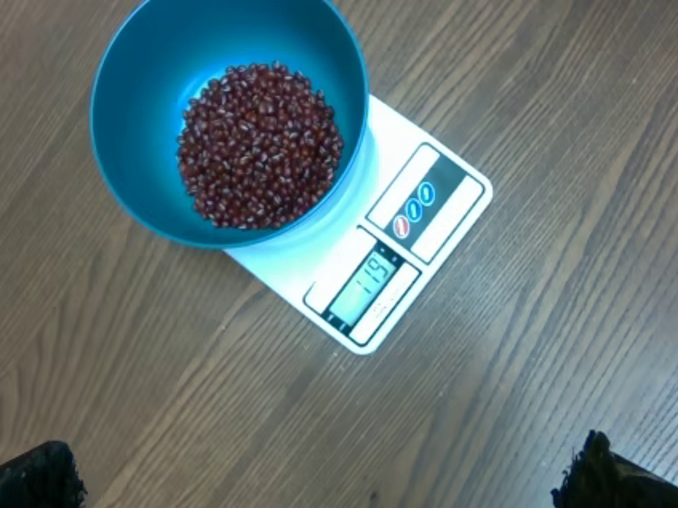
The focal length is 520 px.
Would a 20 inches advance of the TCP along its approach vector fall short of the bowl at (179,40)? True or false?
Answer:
false
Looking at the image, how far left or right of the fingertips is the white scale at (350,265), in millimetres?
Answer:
12 millimetres right
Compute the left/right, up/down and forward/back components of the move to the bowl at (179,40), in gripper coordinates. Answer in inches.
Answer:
3.9 inches left, 2.7 inches up, 11.9 inches forward
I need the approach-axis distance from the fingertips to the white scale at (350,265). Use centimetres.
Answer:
26.3 centimetres
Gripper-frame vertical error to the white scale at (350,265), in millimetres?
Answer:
74 millimetres down
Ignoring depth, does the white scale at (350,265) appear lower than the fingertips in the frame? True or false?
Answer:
false
